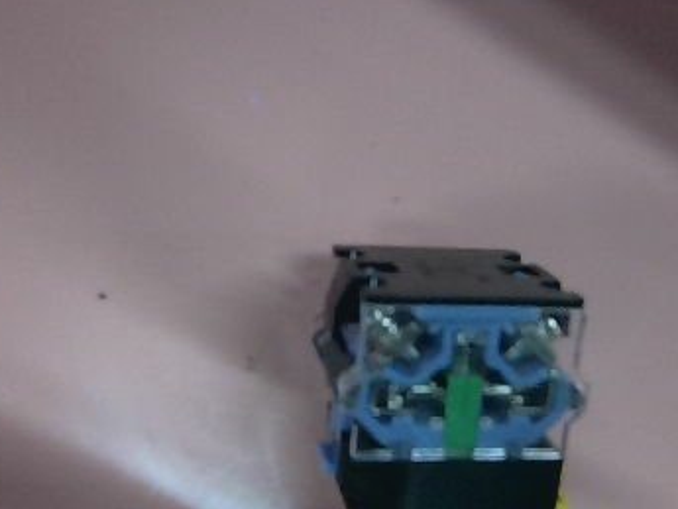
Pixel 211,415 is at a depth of 16.3cm.
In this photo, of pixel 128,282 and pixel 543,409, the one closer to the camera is pixel 543,409.
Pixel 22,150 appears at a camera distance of 14.6cm.
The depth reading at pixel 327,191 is 15.4cm.
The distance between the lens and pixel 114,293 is 15.5cm.
